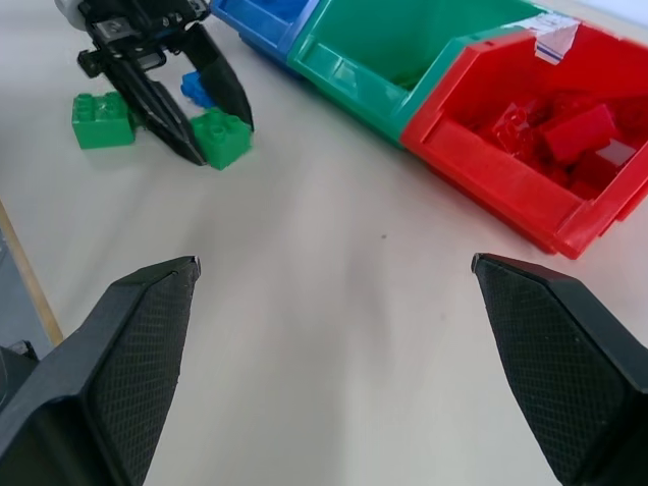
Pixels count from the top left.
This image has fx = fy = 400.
[INFO] measured distance the small blue block at x=198, y=90 to the spot at x=137, y=222: 12 centimeters.
[INFO] range to the small blue block at x=198, y=90: 29 centimeters.
[INFO] distance from camera to the spot at x=548, y=326: 7 centimeters.
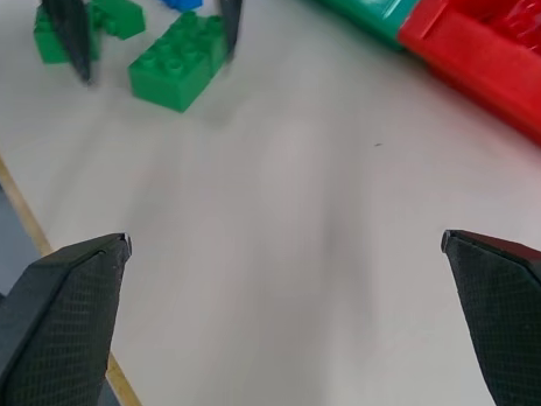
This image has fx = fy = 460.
[INFO] measured distance the spot at x=288, y=83 to the spot at x=308, y=160: 6 centimeters.
[INFO] range to the spot at x=288, y=83: 26 centimeters.
[INFO] distance from camera to the spot at x=163, y=88: 24 centimeters.
